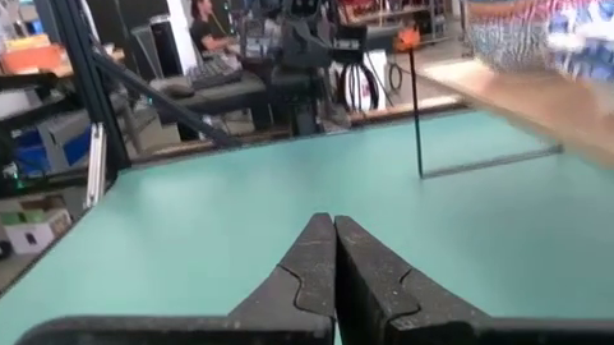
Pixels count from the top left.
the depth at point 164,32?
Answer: approx. 200 cm
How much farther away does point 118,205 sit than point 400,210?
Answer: approx. 14 cm
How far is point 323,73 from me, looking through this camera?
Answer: approx. 75 cm
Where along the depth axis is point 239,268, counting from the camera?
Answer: approx. 43 cm
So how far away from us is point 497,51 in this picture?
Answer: approx. 40 cm
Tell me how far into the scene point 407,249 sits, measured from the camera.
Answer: approx. 42 cm
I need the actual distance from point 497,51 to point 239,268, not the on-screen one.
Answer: approx. 33 cm
